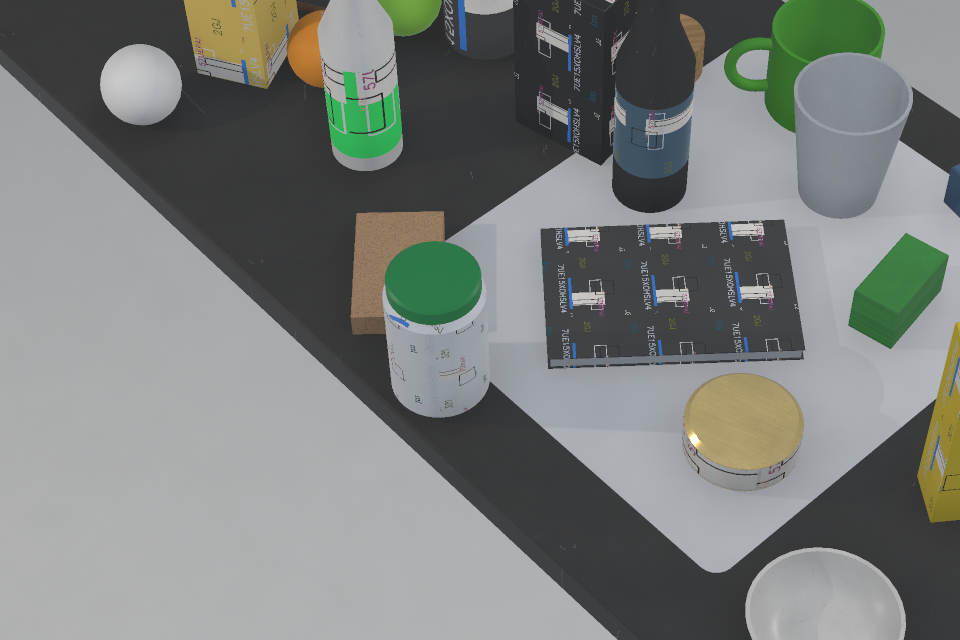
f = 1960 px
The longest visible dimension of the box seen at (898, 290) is 0.08 m.
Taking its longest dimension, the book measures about 0.19 m.
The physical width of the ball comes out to 0.07 m.
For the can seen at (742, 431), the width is 0.08 m.
